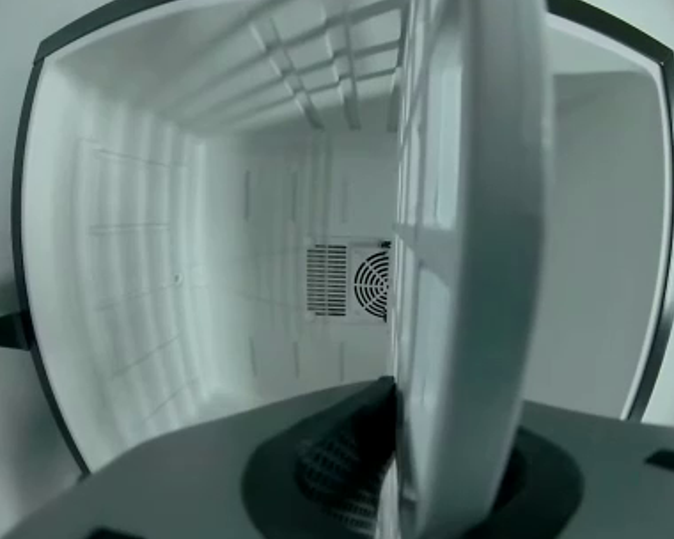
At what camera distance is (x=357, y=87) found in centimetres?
17.9

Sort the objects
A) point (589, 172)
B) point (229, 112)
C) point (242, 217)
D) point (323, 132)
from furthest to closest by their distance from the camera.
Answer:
point (242, 217)
point (323, 132)
point (229, 112)
point (589, 172)

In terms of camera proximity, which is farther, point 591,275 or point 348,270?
point 348,270

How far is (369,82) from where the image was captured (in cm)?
16.8

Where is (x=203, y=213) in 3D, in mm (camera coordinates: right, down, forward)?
(-174, -69, 336)

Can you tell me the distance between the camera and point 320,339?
34.1cm

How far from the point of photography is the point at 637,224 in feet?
0.317

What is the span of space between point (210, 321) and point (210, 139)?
0.769 feet

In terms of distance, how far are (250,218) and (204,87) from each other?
165 millimetres

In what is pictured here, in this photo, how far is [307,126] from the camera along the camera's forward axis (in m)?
0.273

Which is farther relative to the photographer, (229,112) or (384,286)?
(384,286)

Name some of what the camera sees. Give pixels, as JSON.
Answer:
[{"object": "shelf", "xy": [469, 183]}]

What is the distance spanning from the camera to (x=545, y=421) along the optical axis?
0.056 metres

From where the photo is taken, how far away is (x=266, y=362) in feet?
1.181

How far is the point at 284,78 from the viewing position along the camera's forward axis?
17.2 centimetres

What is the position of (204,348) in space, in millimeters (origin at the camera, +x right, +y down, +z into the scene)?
(-184, 109, 363)

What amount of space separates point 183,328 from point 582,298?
41.4 centimetres

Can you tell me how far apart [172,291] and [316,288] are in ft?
0.555
